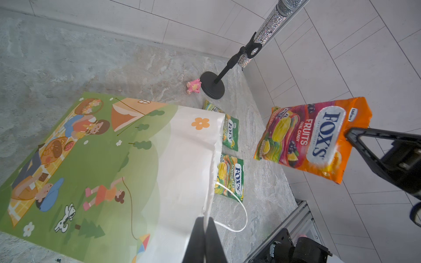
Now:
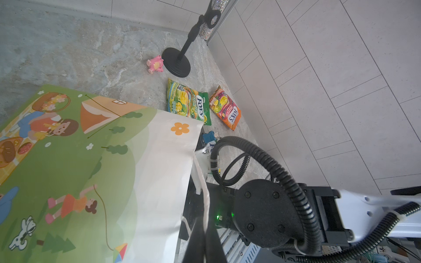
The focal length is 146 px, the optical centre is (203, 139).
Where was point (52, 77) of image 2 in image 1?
[110, 91]
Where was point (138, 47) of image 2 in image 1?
[181, 70]
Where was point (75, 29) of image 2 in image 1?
[133, 53]
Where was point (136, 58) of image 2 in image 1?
[178, 79]
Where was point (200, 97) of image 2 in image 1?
[231, 121]
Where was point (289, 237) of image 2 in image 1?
moved
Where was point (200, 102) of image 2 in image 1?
[230, 126]
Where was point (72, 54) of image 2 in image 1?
[128, 73]
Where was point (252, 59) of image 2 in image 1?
[286, 87]
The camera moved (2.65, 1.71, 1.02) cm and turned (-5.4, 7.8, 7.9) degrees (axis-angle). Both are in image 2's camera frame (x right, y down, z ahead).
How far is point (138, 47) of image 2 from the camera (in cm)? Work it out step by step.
Same point in image 1: (181, 70)
Lens distortion: small, but non-square pixels can throw off triangulation
Estimated depth ≈ 48.6 cm
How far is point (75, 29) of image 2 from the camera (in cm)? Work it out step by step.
Same point in image 1: (133, 53)
Lens distortion: small, but non-square pixels can throw off triangulation
Estimated depth ≈ 38.6 cm
